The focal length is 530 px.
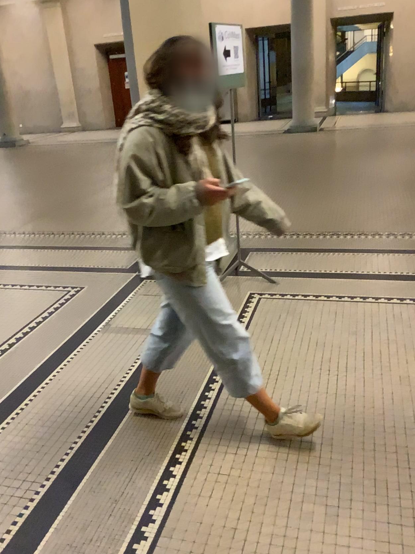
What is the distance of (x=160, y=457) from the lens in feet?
7.55

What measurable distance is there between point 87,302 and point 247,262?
139cm

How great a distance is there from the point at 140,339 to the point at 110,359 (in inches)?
11.1

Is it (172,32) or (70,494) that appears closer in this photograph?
(70,494)

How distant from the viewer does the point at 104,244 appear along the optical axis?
16.3ft

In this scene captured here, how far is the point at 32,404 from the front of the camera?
2758 mm

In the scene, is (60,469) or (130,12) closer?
(60,469)

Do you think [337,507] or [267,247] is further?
[267,247]

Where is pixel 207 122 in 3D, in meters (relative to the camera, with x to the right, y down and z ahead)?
(0.00, -0.58, 1.98)

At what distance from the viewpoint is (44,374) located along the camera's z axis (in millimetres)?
3032

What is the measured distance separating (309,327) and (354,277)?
2.89 feet

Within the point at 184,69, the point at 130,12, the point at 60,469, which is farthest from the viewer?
the point at 130,12

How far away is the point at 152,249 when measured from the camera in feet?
6.58

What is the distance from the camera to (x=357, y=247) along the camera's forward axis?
4.58 metres

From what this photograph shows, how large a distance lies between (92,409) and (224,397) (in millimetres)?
672

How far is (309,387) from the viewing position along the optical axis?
2.72 m

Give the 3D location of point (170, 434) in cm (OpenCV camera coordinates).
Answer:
(-17, 73, 245)

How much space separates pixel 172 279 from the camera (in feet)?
6.70

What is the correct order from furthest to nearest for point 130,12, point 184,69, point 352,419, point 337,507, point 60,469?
point 130,12, point 352,419, point 60,469, point 337,507, point 184,69

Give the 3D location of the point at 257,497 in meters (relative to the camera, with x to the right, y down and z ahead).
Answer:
(0.19, 0.85, 2.04)

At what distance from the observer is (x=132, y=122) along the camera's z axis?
189cm

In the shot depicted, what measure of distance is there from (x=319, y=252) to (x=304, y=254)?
14 centimetres

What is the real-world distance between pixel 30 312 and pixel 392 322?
8.31 feet
